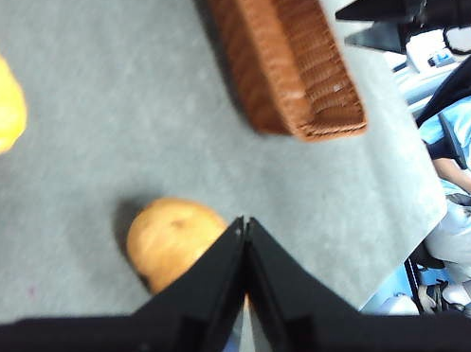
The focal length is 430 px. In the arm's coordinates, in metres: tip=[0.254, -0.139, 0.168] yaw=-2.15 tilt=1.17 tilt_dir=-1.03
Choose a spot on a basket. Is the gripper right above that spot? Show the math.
Basket: pixel (291, 78)
Spot straight below the gripper: (24, 321)
Gap right in the picture ≈ 0.241 m
Gap up in the picture ≈ 0.336 m
Picture right, in the arm's axes = (cos(yaw), sin(yaw)) = (cos(-2.15), sin(-2.15)) = (-0.547, -0.837)
Picture up, in the arm's axes = (-sin(yaw), cos(yaw)) = (0.837, -0.547)
Move = gap right * picture right + gap up * picture up = 0.241 * (-0.547, -0.837) + 0.336 * (0.837, -0.547) = (0.149, -0.386) m
Target = tip + move = (0.254, -0.139) + (0.149, -0.386) = (0.403, -0.525) m
Length of the move = sqrt(0.149^2 + (-0.386)^2) = 0.414 m
Lined up (within 0.02 m)? 0.414 >= 0.02, so no
